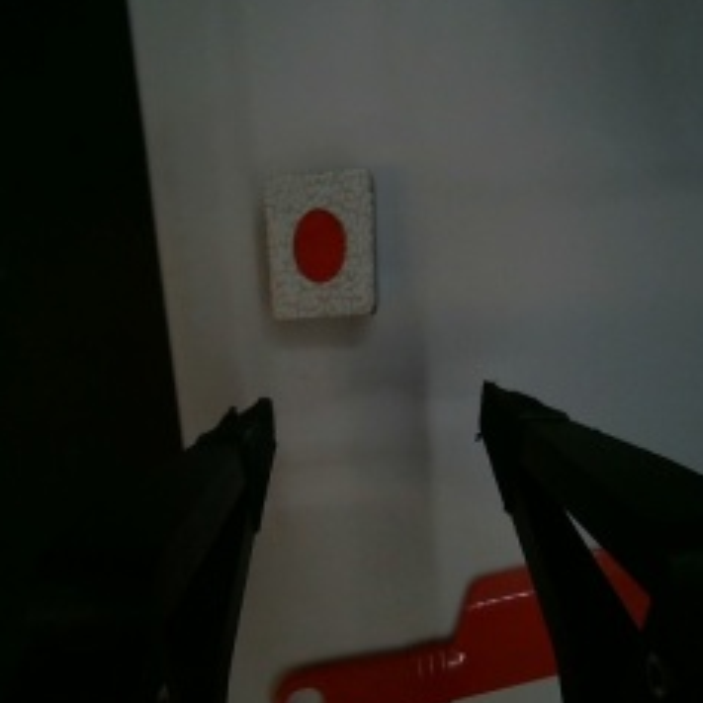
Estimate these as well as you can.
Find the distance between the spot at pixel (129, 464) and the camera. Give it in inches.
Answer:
It's 7 in away.
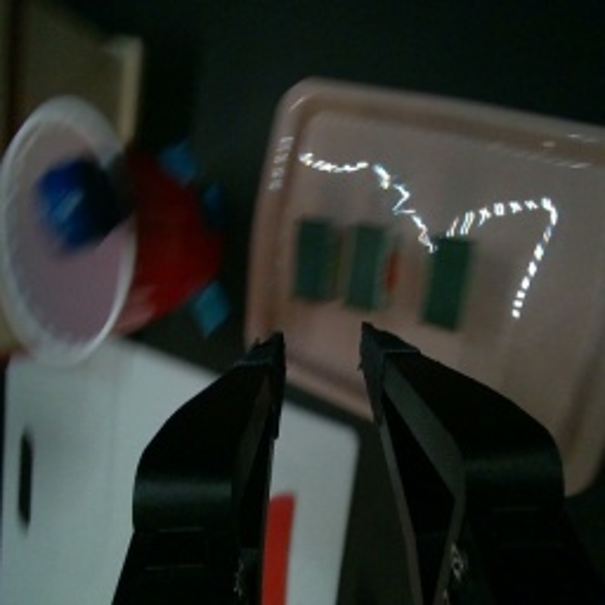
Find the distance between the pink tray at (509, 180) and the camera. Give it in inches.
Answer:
It's 8 in away.
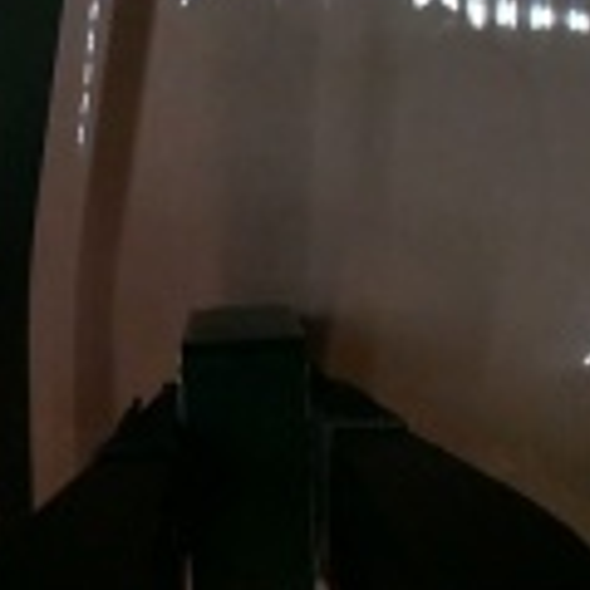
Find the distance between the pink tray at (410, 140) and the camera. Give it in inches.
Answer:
It's 7 in away.
